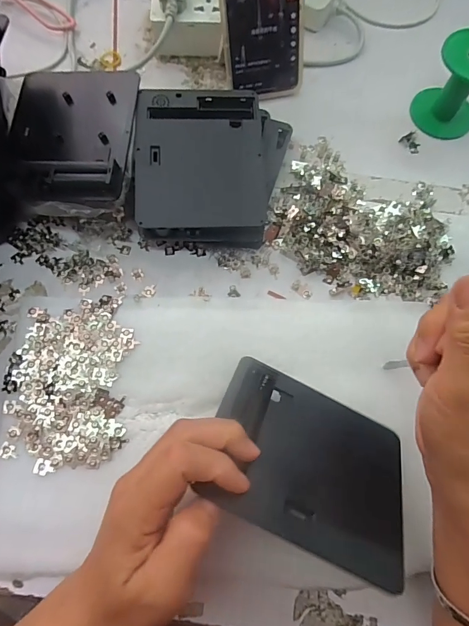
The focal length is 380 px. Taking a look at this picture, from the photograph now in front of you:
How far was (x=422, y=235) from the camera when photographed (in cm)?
36.9

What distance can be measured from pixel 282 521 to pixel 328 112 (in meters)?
0.406

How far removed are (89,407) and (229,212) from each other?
20.7 centimetres

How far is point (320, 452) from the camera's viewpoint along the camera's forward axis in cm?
25.9

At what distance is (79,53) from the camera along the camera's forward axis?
43.0 centimetres

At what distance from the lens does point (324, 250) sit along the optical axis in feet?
1.171

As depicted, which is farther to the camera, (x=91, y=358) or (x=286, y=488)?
(x=91, y=358)

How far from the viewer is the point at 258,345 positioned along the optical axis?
1.067ft

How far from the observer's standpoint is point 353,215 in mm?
370

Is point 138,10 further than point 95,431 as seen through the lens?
Yes

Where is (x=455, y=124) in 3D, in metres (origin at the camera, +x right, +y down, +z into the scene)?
(0.242, -0.206, 0.419)

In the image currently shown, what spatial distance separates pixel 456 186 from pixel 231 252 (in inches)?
9.73

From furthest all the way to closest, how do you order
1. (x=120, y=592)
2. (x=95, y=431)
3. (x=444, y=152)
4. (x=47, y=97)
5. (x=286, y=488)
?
1. (x=444, y=152)
2. (x=47, y=97)
3. (x=95, y=431)
4. (x=286, y=488)
5. (x=120, y=592)

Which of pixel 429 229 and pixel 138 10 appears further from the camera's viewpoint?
pixel 138 10

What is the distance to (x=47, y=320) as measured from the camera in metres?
0.326

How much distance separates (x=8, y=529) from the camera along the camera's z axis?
27.7 centimetres

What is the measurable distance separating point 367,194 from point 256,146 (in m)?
0.126

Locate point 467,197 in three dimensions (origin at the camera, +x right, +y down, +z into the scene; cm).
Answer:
(23.9, -11.9, 39.3)

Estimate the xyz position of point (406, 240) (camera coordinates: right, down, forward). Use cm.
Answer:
(16.5, -6.9, 36.6)

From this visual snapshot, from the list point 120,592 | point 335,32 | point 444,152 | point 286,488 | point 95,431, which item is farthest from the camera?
point 335,32

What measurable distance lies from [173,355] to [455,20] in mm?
524

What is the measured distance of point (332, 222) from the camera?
361mm

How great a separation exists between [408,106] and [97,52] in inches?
14.08
